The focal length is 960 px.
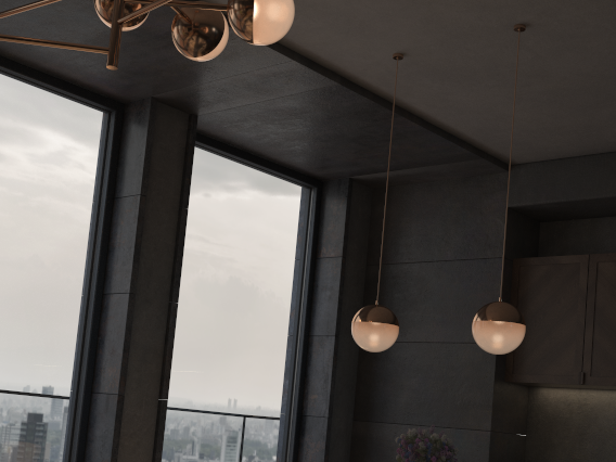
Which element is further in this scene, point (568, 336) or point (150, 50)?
point (568, 336)

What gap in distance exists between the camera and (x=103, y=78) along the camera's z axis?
566 cm

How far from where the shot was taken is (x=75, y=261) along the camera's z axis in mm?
5733

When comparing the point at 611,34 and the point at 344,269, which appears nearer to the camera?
the point at 611,34

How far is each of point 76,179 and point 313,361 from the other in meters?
2.33

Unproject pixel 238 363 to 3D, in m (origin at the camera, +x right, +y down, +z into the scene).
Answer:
(-0.49, 0.93, 6.68)

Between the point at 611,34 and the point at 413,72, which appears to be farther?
the point at 413,72

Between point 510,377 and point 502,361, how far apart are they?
0.12m

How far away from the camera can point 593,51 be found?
479cm

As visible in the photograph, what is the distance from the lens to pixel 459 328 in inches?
265

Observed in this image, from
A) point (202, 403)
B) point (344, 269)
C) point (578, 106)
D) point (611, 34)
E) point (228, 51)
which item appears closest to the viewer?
point (611, 34)

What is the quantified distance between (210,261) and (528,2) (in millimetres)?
3000

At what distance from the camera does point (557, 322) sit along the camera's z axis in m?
6.39

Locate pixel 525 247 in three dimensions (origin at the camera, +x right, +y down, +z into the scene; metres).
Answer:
(1.55, 0.12, 6.86)

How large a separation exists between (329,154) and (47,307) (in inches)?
89.0

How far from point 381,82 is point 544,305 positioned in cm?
206

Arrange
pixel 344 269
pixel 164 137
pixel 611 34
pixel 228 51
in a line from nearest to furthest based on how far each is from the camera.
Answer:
pixel 611 34 → pixel 228 51 → pixel 164 137 → pixel 344 269

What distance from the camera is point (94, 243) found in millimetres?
5849

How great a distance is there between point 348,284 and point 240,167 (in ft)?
4.01

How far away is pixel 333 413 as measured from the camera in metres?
7.00

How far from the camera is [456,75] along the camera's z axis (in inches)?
207

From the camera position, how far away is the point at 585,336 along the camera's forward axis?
6236 millimetres

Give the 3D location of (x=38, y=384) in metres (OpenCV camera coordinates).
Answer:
(-1.56, 0.89, 5.47)
